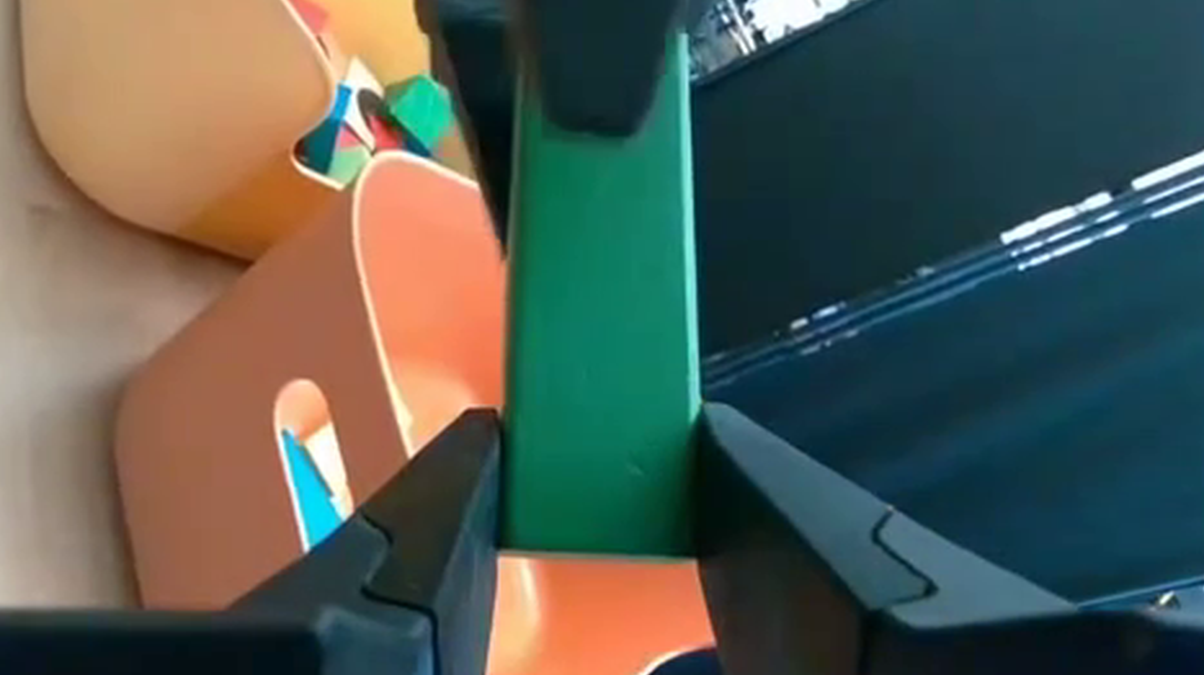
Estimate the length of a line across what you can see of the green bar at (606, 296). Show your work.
True size ≈ 2.4 cm
Edges: (508, 293), (694, 299)
Apparent size = sqrt((694 - 508)^2 + (299 - 293)^2) = 186 px
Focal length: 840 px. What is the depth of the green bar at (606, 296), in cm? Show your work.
Depth = focal length * true size / apparent size = 840 * 2.4 / 186 = 10.8 cm
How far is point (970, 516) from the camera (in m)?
1.202
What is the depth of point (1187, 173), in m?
1.062
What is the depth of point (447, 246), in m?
0.317
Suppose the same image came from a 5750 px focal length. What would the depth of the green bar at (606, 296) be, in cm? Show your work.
Depth = focal length * true size / apparent size = 5750 * 2.4 / 186 = 74.2 cm
